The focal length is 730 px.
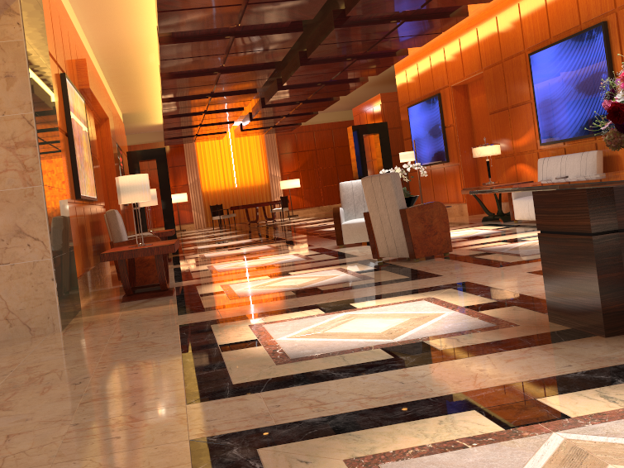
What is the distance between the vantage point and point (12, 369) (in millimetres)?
4542

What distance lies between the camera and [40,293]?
19.2ft

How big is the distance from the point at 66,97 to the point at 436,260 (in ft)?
14.8

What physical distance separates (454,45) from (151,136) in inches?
710

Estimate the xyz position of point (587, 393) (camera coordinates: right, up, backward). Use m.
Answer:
(1.00, -0.58, -2.77)

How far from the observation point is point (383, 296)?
5.68m

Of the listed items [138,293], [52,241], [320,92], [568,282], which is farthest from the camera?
[320,92]

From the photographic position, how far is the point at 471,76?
1379 centimetres

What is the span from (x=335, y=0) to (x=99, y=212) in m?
5.54

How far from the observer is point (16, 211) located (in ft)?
19.0

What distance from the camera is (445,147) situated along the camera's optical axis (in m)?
15.4

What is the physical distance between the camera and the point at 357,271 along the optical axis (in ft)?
24.8

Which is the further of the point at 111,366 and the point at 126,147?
the point at 126,147

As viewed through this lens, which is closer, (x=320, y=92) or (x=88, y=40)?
(x=88, y=40)

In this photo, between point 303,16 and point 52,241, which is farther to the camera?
point 303,16

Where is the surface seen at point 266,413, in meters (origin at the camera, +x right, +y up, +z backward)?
(-0.18, -0.72, -2.97)

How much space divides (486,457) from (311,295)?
3.98 m

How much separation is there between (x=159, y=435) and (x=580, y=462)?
152 centimetres

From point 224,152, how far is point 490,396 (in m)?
27.9

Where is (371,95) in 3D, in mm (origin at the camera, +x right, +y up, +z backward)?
(2212, 5154, -27161)

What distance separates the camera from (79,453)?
2744 mm

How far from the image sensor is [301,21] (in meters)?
10.9

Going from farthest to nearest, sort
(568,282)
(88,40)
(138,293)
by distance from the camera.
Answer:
(88,40), (138,293), (568,282)
